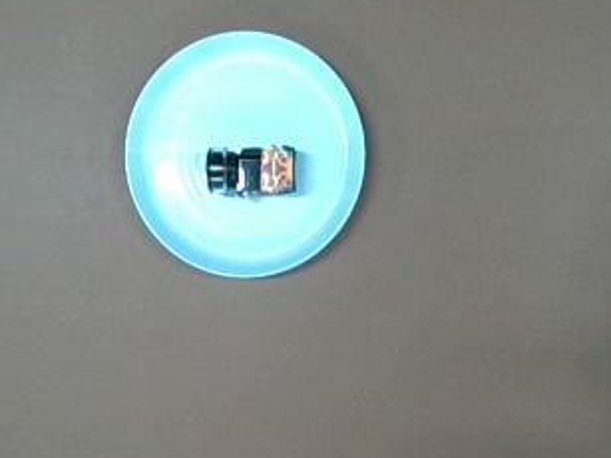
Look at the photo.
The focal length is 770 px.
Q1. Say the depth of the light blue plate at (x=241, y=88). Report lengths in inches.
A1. Looks like 23.4 inches.

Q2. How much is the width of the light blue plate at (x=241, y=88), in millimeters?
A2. Roughly 184 millimeters.

